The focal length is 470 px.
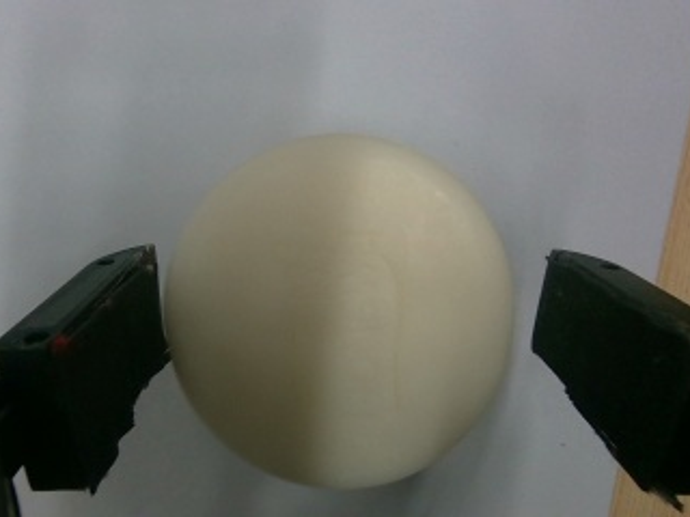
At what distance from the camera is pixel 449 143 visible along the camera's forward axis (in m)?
0.118

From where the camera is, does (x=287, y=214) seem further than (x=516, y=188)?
No

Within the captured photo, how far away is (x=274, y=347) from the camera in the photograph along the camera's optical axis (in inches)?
3.20

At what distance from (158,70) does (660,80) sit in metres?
0.123

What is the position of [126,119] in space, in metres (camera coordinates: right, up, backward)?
(-0.056, 0.036, -0.114)

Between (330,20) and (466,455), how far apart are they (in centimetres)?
11.5

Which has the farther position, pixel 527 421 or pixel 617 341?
pixel 527 421

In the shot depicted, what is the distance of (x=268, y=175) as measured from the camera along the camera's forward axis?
8.3 centimetres

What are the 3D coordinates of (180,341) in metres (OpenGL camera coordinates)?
(-0.028, -0.014, -0.078)

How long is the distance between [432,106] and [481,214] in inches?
1.71

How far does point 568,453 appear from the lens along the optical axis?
12.4 cm

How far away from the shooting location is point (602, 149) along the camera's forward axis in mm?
119

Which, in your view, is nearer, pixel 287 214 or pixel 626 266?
pixel 287 214

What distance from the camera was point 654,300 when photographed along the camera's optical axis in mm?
73

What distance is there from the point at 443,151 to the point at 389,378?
6.1 centimetres

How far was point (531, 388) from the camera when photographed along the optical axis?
0.401 ft

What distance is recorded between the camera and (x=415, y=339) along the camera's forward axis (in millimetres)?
82

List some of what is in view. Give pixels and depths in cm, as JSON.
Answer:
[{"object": "cream ball", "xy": [339, 313], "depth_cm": 8.1}]
